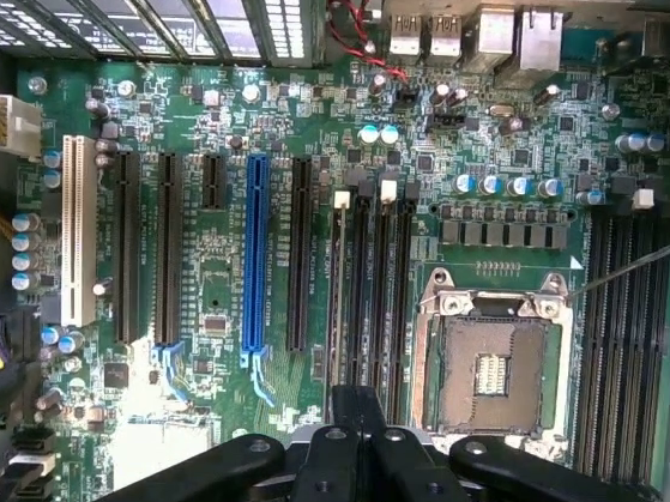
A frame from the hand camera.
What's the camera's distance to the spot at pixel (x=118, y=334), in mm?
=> 213 mm
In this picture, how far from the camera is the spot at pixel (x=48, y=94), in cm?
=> 21.5 cm
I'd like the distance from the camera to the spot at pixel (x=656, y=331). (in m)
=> 0.232 m
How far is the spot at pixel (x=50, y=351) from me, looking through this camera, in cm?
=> 21.1 cm
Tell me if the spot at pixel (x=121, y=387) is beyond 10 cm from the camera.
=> yes
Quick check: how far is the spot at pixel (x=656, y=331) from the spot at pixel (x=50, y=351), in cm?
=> 28.8 cm
